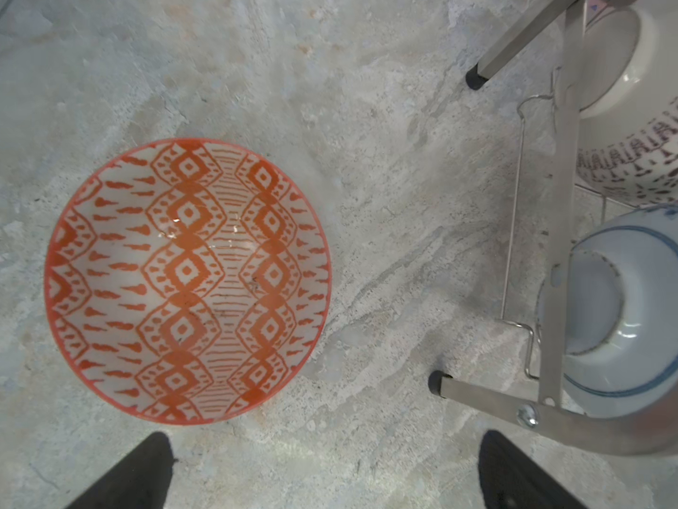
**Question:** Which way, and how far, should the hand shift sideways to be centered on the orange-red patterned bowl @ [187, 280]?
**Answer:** left 7.7 cm

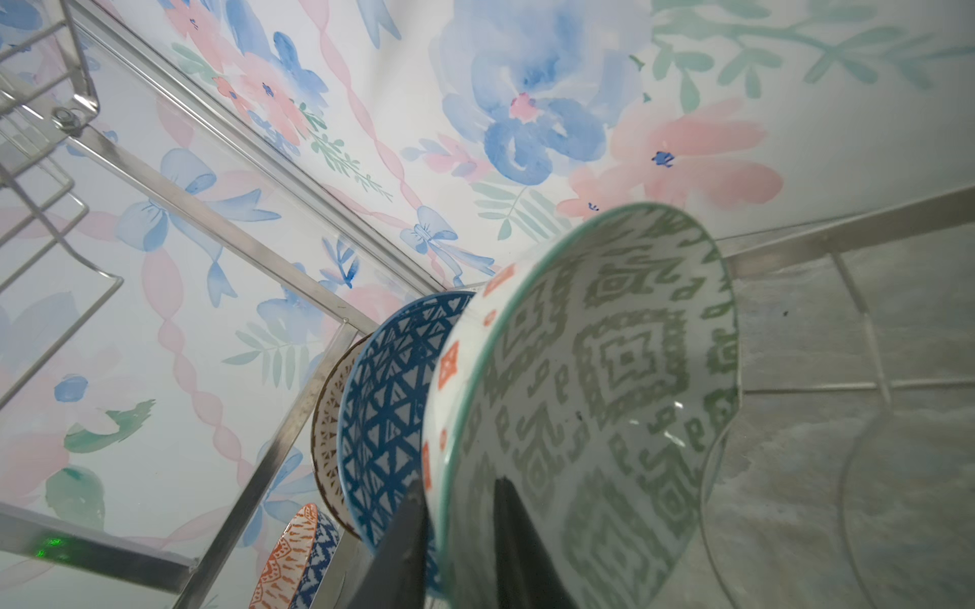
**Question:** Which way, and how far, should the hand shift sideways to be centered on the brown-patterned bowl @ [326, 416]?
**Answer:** left 6.7 cm

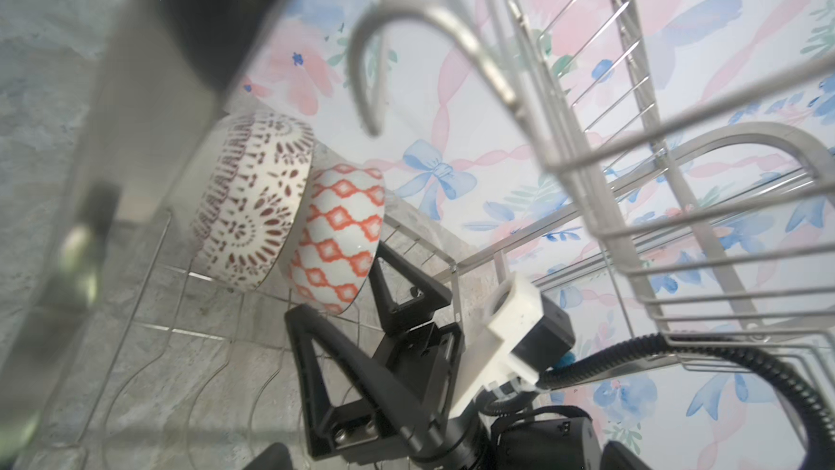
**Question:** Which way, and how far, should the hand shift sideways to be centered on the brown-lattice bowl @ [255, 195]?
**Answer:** left 9.1 cm

